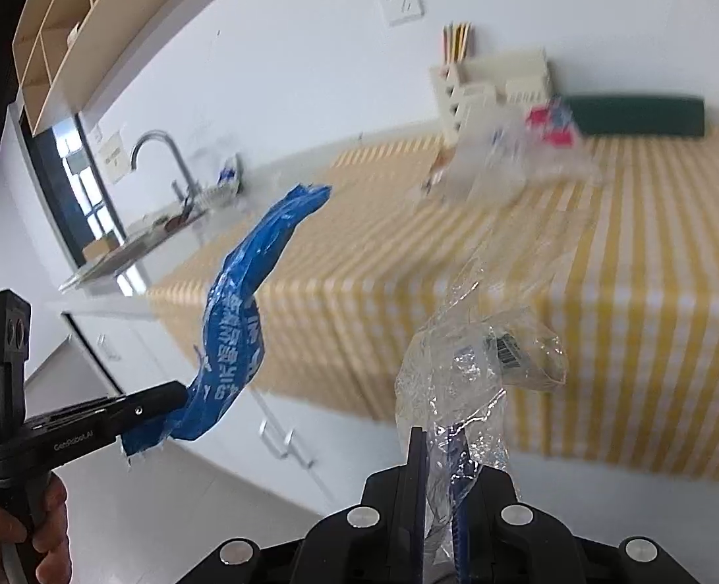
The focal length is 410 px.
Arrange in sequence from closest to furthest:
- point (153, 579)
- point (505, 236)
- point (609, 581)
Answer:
point (609, 581)
point (505, 236)
point (153, 579)

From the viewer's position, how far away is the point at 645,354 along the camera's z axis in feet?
0.73

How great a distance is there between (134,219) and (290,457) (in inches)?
63.69

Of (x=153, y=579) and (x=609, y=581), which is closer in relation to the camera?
(x=609, y=581)

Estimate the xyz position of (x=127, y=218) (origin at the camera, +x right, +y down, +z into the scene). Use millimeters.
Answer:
(-1226, -408, 1860)

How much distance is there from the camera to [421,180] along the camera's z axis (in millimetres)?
577

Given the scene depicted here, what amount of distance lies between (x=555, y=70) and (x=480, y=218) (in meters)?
0.49

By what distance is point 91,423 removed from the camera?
175 mm

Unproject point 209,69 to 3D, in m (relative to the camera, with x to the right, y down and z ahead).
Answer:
(-0.487, -0.687, 1.060)

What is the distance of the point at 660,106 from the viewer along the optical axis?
47.6 centimetres

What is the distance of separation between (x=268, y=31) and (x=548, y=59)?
0.70 m

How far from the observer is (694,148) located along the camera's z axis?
0.42 m

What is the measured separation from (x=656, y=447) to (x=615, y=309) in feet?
0.49

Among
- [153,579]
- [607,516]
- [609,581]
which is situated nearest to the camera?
[609,581]

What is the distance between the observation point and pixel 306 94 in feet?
3.12

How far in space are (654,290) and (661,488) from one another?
0.27 metres

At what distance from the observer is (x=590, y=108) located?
0.55m

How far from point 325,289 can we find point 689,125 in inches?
24.67

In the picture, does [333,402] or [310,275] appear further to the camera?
[333,402]

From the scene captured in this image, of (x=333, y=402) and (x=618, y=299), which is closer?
(x=618, y=299)

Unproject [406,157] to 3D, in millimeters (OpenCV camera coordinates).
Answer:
(86, -267, 772)

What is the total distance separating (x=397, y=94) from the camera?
83.3 centimetres

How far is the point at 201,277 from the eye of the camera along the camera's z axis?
0.53 m
